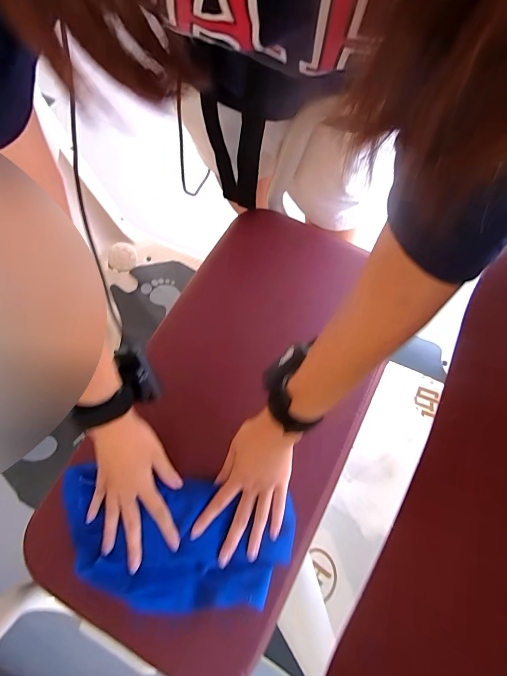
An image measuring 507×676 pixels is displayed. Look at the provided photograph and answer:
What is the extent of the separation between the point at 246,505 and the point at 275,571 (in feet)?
0.275

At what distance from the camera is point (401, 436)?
2.780ft

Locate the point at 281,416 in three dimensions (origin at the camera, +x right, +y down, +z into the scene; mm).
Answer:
(28, 78, 343)

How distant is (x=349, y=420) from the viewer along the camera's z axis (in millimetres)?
472

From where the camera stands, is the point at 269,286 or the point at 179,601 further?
the point at 269,286

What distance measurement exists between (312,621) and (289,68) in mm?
825

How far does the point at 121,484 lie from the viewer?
0.401m

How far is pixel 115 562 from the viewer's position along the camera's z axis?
40.3 centimetres

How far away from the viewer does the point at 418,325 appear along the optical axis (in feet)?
0.847

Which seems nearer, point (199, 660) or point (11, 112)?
point (11, 112)

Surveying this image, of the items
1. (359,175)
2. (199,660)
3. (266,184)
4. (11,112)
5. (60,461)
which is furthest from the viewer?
(60,461)

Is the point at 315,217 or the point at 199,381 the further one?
the point at 315,217

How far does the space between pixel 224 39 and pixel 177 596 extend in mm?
517

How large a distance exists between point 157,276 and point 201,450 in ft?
2.117

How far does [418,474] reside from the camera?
300 millimetres

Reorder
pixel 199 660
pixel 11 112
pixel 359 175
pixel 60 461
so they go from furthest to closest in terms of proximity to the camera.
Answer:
pixel 60 461
pixel 359 175
pixel 199 660
pixel 11 112

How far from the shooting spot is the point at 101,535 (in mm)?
417

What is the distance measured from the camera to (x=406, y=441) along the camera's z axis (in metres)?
0.841

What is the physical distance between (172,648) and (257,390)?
31.1cm

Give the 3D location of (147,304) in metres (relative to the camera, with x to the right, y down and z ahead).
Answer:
(-0.299, -0.094, 0.977)

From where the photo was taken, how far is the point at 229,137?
0.469m

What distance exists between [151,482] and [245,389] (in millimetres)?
161

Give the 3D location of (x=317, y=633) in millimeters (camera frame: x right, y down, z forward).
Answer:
(117, 539, 631)
